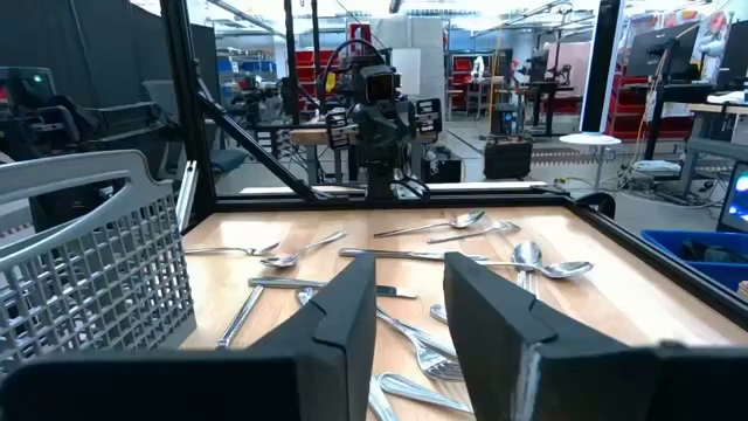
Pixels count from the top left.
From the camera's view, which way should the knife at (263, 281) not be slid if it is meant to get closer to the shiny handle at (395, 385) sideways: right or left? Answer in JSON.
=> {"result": "left"}
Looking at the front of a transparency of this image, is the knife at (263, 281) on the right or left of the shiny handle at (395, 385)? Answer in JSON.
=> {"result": "left"}
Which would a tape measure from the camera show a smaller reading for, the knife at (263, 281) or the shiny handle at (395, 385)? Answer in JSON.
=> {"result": "the shiny handle"}
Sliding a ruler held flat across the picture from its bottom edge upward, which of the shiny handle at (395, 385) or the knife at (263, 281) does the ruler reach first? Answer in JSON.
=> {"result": "the shiny handle"}
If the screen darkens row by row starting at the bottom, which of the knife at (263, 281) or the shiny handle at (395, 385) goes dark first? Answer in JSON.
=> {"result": "the shiny handle"}
